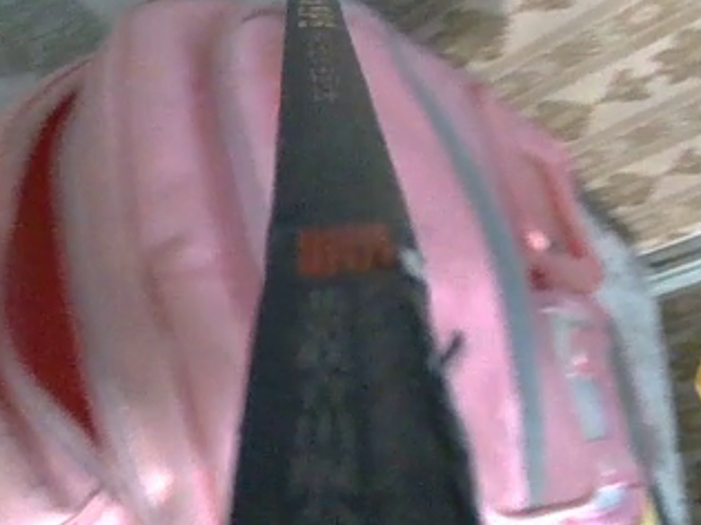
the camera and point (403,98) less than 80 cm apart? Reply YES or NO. YES
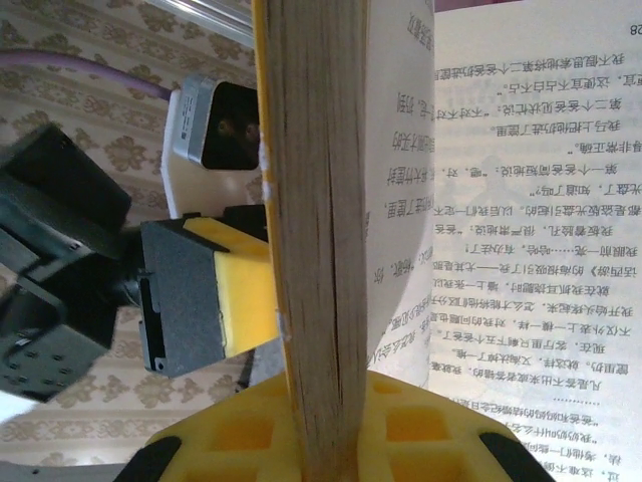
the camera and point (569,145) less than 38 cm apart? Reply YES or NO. YES
